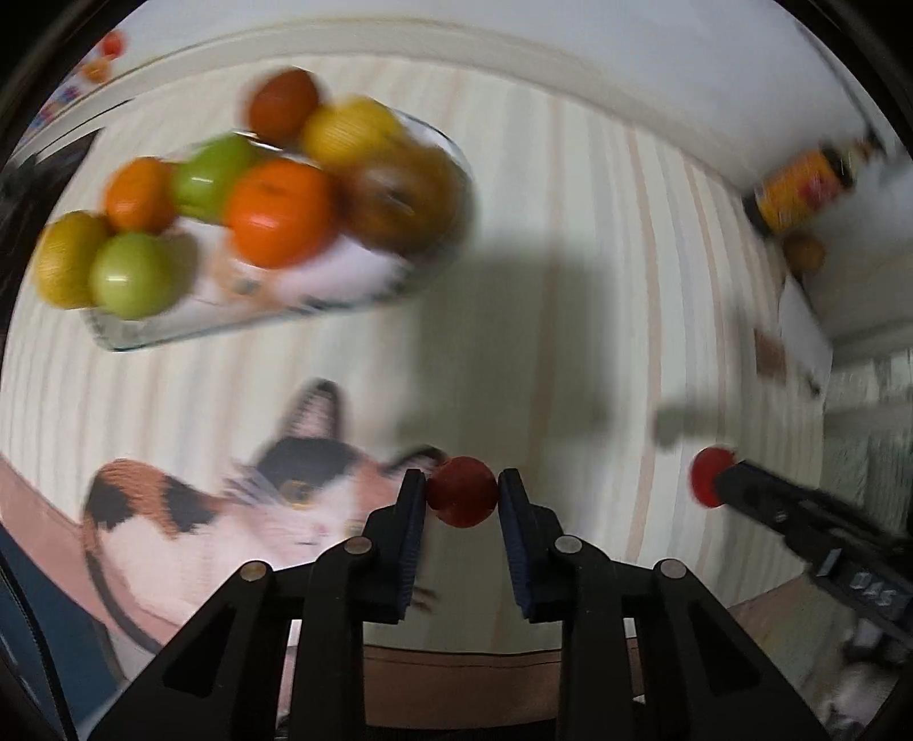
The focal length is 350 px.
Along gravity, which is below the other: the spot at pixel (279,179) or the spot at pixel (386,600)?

The spot at pixel (279,179).

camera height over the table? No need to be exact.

19 cm.

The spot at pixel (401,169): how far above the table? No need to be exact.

7 cm.

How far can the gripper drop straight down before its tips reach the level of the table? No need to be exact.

6 cm.

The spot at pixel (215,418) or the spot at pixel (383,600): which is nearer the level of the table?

The spot at pixel (215,418).

